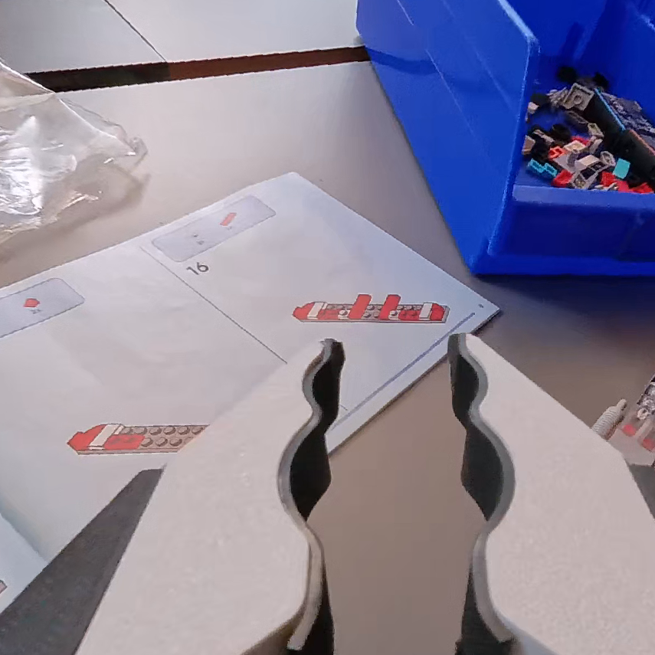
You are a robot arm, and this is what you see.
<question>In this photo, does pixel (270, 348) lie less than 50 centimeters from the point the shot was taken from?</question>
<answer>yes</answer>
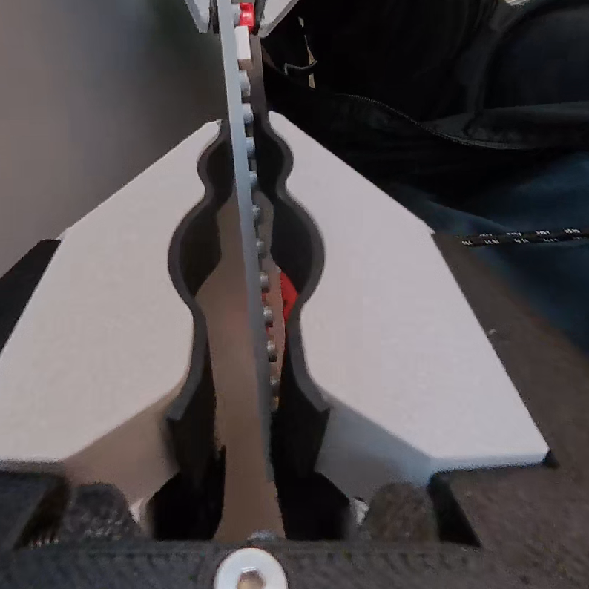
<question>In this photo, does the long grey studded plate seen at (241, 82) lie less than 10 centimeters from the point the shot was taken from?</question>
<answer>no</answer>
